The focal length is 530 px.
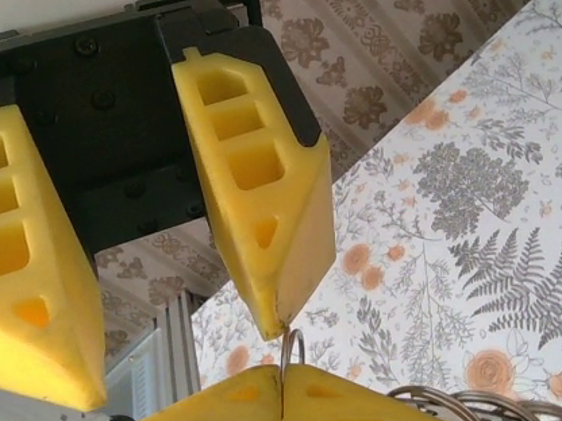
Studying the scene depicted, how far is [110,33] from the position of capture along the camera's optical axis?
129 millimetres

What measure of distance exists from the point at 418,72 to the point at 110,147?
2.221 ft

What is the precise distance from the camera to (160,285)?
0.847m

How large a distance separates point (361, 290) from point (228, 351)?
8.37 inches

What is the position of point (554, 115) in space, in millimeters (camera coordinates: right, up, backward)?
(282, 98, -541)

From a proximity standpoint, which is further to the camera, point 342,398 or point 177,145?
point 177,145

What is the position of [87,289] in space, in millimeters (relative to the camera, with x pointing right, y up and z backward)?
(-42, -17, -114)

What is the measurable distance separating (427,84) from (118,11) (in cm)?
69.2

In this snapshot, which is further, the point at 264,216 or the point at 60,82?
the point at 60,82

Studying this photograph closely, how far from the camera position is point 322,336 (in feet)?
1.974

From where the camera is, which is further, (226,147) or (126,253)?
(126,253)

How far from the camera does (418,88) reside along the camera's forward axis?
2.515 ft

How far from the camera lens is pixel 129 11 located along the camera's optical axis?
0.135 m

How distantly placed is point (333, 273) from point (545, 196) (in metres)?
0.253

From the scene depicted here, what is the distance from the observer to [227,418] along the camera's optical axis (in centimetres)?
7.3

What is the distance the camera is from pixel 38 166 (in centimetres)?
10.9

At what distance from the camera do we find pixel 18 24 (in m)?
0.131
